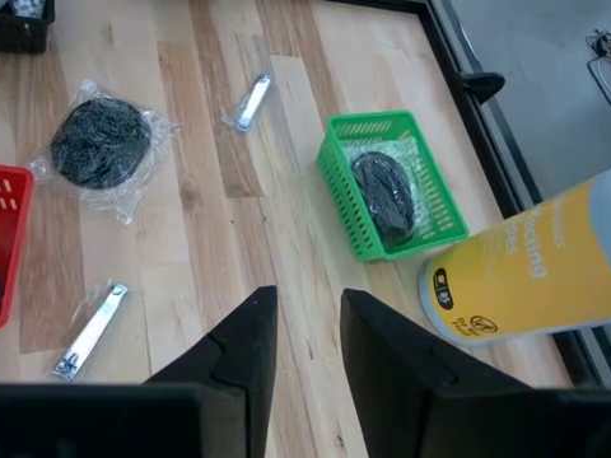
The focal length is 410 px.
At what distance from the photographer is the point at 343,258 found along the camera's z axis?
42.4cm

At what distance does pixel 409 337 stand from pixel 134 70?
0.424 meters

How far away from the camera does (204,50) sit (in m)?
0.454

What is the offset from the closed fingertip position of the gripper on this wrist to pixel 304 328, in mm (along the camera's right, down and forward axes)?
(-2, 72, 270)

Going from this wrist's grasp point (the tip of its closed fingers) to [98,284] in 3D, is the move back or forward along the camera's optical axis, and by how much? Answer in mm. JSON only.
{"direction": "forward", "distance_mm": 210}

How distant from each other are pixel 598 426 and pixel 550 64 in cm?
316.5

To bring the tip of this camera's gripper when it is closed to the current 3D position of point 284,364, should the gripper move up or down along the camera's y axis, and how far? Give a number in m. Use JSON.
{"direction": "down", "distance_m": 0.099}

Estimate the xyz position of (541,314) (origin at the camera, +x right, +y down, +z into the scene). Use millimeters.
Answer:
(186, 68, 342)

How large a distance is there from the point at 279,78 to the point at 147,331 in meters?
0.320

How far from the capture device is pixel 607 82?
9.289ft

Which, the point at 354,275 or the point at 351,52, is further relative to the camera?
the point at 351,52

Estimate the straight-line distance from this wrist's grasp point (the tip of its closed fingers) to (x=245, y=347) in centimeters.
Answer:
4.1

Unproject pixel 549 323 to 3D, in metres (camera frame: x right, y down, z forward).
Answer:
(0.194, 0.076, 0.346)

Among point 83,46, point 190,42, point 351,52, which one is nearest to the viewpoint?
point 83,46

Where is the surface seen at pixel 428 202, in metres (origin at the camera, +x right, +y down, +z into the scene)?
(0.129, -0.028, 0.452)

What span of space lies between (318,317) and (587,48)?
3.370 m

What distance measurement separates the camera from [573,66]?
8.994 feet

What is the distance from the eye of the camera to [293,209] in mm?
422

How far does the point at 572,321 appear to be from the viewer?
332 millimetres

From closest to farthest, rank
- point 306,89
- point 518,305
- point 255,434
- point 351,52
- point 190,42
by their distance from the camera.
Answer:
point 255,434, point 518,305, point 190,42, point 306,89, point 351,52

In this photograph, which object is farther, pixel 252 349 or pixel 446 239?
pixel 446 239

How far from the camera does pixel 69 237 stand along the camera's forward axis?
1.060 feet

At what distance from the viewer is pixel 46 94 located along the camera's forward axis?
1.180ft

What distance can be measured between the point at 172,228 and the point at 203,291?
0.064 m

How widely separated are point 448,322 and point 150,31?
43.4 centimetres

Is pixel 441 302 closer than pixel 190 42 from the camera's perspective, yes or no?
Yes

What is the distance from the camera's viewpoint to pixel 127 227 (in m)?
0.346
